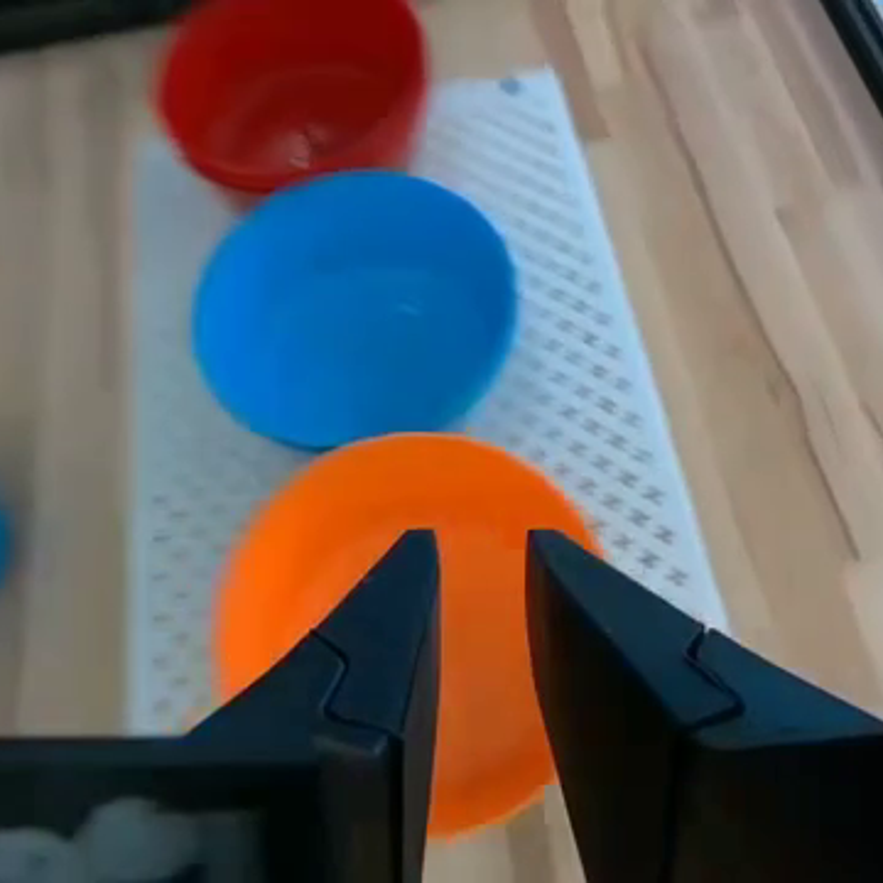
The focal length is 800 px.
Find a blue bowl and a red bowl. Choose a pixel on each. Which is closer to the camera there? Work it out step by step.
Blue bowl: at (354, 315), depth ≈ 33.4 cm
Red bowl: at (293, 74), depth ≈ 39.1 cm
Depths: 33.4 < 39.1
Closer: blue bowl
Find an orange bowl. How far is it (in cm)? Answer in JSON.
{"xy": [418, 479], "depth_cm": 26.2}
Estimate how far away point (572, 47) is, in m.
0.59
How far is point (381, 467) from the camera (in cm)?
25.9
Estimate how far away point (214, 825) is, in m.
0.03
